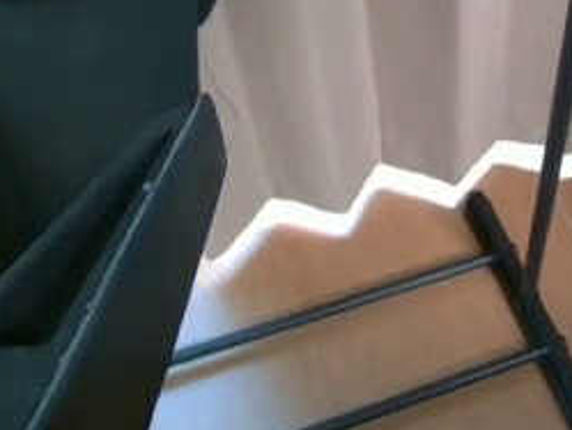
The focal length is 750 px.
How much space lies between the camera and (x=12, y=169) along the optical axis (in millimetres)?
369

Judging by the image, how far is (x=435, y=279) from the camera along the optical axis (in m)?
1.123

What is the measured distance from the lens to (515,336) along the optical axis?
3.441 ft

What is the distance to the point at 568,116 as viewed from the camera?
748mm

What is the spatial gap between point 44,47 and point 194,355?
0.766 m

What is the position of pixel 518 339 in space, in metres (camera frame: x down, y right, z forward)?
(0.178, 0.329, 1.045)

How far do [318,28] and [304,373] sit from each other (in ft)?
1.541

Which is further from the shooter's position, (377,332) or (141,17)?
(377,332)

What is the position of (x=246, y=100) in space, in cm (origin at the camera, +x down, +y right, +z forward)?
(-15.5, -4.8, 103.2)

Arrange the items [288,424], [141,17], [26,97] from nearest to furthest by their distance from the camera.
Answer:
[26,97], [141,17], [288,424]

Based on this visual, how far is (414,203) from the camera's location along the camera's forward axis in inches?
48.33

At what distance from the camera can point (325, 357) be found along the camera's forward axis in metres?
1.081

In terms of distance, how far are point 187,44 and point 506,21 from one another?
66.5cm

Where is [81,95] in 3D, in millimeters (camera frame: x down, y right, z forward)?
(-63, -102, 413)

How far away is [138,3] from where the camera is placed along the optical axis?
0.454 meters

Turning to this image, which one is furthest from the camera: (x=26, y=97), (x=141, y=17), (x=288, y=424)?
(x=288, y=424)

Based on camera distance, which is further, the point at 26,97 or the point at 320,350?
the point at 320,350

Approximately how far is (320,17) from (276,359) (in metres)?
0.478

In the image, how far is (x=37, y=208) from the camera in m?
0.389

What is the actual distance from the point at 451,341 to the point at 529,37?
457mm

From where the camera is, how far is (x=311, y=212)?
1.213 metres

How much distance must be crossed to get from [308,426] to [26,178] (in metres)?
0.716
